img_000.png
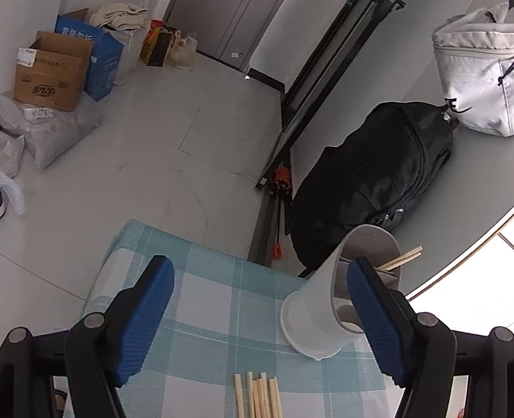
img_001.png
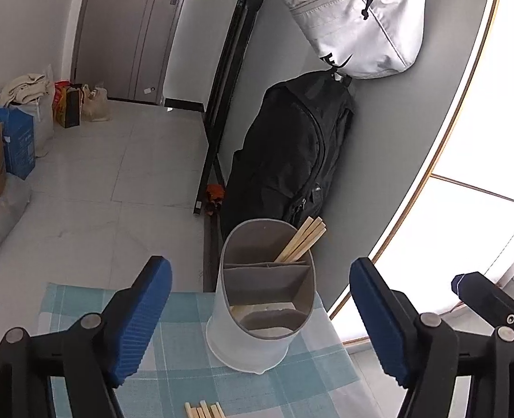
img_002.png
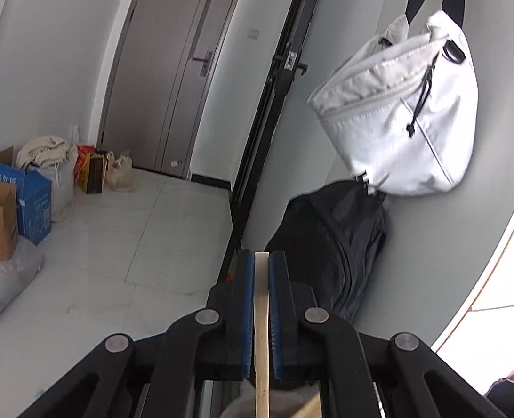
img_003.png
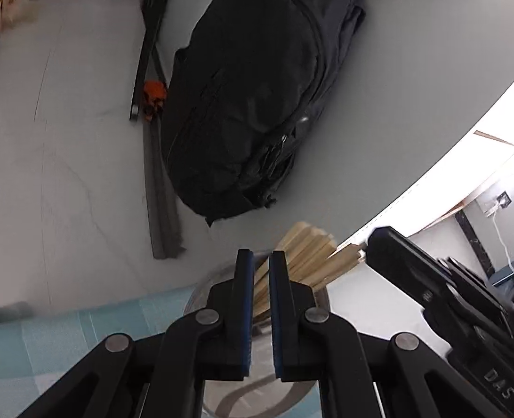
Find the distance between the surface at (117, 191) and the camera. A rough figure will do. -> roughly 0.79 m
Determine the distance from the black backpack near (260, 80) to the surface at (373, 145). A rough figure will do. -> roughly 0.17 m
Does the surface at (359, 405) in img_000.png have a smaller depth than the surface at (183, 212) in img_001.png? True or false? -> true
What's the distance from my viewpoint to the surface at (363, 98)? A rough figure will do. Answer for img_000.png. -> roughly 0.99 m
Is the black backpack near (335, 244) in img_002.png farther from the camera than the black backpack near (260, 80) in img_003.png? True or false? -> true
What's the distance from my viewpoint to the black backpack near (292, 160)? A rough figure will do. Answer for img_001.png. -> roughly 0.51 m
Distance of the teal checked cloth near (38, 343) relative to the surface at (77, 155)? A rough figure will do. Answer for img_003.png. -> roughly 0.74 m
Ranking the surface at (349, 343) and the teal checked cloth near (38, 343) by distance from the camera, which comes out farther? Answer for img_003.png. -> the teal checked cloth near (38, 343)
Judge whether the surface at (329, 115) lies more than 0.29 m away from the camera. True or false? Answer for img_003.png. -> true
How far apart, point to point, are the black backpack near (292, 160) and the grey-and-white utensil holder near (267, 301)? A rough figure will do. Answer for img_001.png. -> roughly 0.26 m
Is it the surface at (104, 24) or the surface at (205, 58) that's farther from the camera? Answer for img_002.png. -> the surface at (205, 58)
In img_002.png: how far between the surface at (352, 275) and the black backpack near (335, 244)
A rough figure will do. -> roughly 0.05 m
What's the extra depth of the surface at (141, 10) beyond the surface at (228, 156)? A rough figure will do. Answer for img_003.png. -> roughly 1.07 m
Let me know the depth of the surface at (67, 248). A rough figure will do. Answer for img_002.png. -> roughly 1.13 m
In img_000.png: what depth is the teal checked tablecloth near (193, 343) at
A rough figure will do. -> roughly 0.32 m
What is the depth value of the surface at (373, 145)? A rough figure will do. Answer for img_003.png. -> roughly 0.34 m
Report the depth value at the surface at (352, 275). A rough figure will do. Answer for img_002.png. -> roughly 0.42 m
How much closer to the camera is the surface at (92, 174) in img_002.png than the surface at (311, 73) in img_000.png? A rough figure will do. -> 0.37 m
